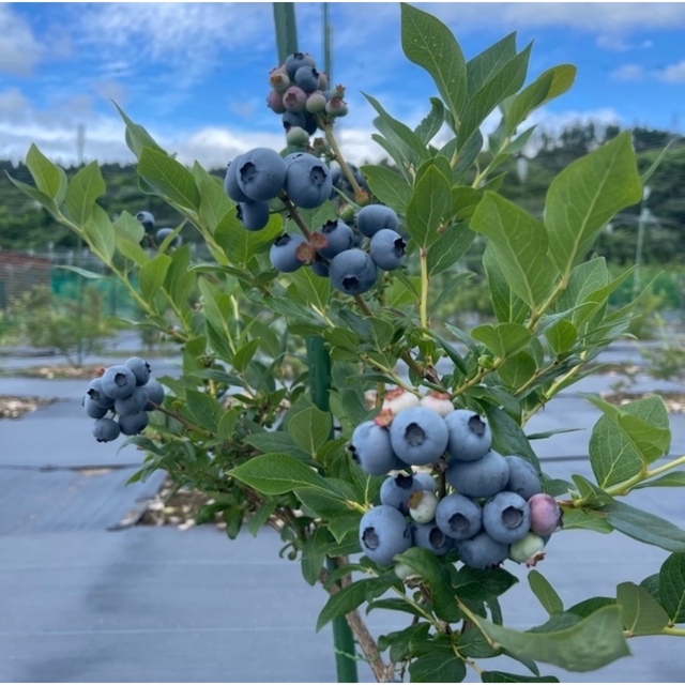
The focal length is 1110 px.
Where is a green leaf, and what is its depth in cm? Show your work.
Pixel: (567, 641)
Endpoints: (491, 639), (626, 642)
Span in the image = sqrt((626 - 491)**2 + (642 - 639)**2) = 135 px
Actual span ~ 3.5 cm
Depth = focal length * actual span / span in the image = 1110 * 3.5 / 135 = 28.8 cm
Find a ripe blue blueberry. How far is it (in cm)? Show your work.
Pixel: (419, 436)
Endpoints: (402, 411), (436, 460)
Span in the image = sqrt((436 - 402)**2 + (460 - 411)**2) = 60 px
Actual span ~ 1.7 cm
Depth = focal length * actual span / span in the image = 1110 * 1.7 / 60 = 31.4 cm
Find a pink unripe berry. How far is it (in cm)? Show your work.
Pixel: (544, 514)
Endpoints: (541, 492), (547, 534)
Span in the image = sqrt((547 - 541)**2 + (534 - 492)**2) = 42 px
Actual span ~ 1.3 cm
Depth = focal length * actual span / span in the image = 1110 * 1.3 / 42 = 34.4 cm
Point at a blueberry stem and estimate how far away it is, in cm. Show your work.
Pixel: (297, 217)
Endpoints: (284, 197), (310, 239)
Span in the image = sqrt((310 - 284)**2 + (239 - 197)**2) = 49 px
Actual span ~ 1.7 cm
Depth = focal length * actual span / span in the image = 1110 * 1.7 / 49 = 38.5 cm
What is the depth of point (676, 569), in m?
0.391
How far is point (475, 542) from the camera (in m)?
0.346
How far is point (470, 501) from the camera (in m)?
0.342
